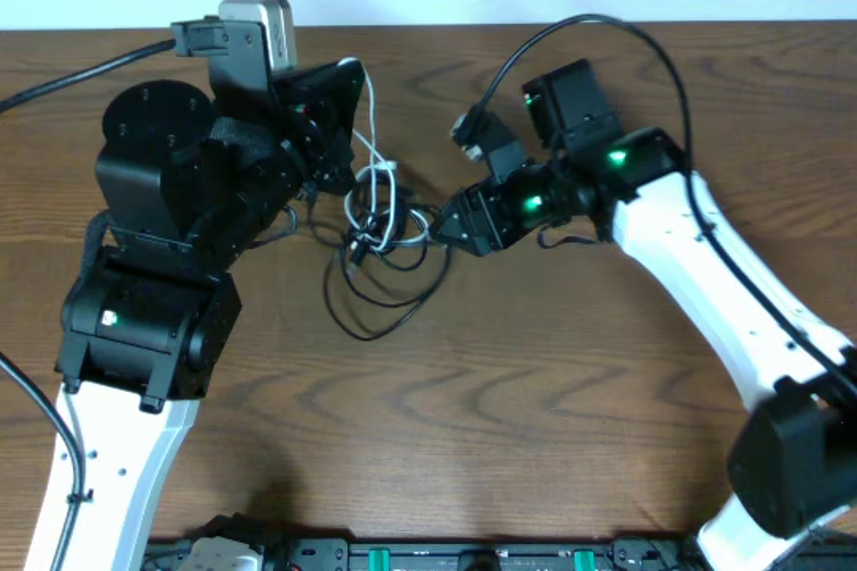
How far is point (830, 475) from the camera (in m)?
0.46
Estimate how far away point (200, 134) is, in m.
0.37
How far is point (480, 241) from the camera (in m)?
0.70
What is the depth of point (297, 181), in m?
0.48
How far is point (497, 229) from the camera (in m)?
0.68
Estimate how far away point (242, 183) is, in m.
0.45
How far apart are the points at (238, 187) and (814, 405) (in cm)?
36.8
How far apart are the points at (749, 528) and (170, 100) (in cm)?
52.1
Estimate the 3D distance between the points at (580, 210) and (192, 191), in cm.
31.1
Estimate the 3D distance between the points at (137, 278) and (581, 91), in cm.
38.1
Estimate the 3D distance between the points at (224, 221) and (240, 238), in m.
0.02
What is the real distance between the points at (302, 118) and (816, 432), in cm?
36.3
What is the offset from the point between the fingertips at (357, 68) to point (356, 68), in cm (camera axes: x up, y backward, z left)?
-0.4, 1.2, 0.0
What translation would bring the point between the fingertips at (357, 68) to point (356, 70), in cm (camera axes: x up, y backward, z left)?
-0.5, 1.2, 0.0
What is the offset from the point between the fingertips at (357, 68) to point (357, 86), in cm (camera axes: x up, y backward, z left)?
-1.5, 0.7, -0.1
